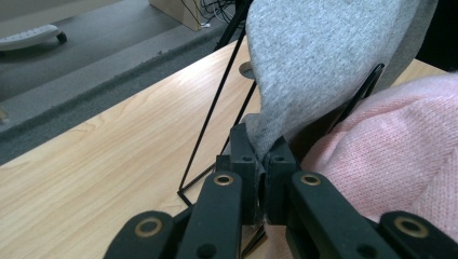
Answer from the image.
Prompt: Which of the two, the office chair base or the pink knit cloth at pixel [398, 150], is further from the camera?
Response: office chair base

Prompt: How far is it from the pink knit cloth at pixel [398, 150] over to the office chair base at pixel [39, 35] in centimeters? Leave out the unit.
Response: 175.0

